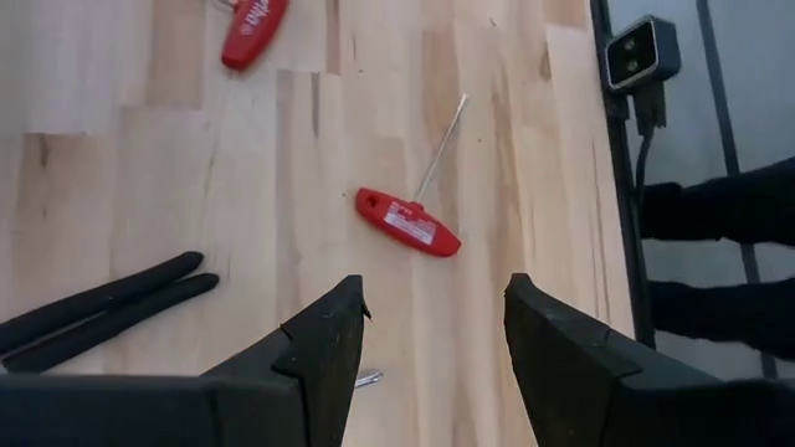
**Question:** Looking at this photo's reflection in a mirror, which side of the picture is the red handle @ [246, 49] on, right or left?
**Answer:** right

**Question:** Would the left-right distance between the red handle and the thin metal shaft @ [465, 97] start shrinking if the red handle rolled toward the right of the picture?
**Answer:** yes

